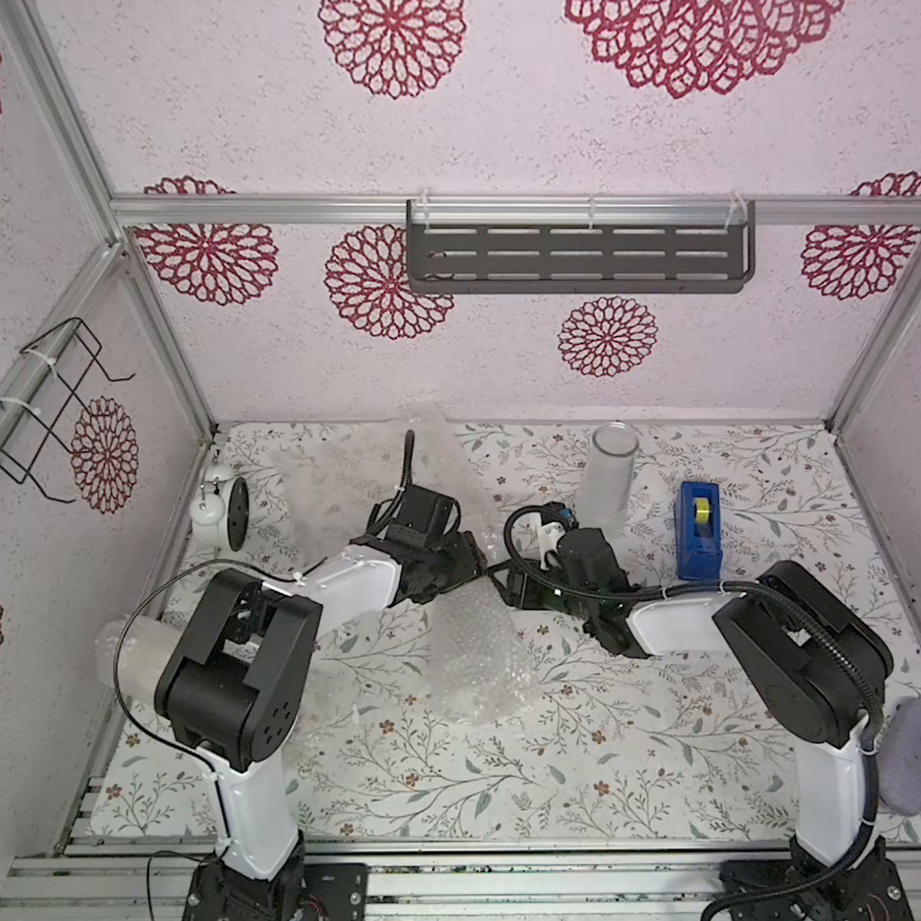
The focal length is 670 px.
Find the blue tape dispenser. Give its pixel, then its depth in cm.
(700, 540), 101.1 cm
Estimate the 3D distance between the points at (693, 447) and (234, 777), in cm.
93.3
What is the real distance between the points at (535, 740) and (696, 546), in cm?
36.9
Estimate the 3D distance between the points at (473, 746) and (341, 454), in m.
0.571
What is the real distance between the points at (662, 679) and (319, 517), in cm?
59.9
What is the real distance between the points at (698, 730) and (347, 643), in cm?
49.6
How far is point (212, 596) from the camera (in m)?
0.530
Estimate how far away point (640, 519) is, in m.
1.108
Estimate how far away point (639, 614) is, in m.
0.725
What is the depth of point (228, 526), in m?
0.983
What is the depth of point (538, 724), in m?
0.886
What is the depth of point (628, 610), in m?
0.754
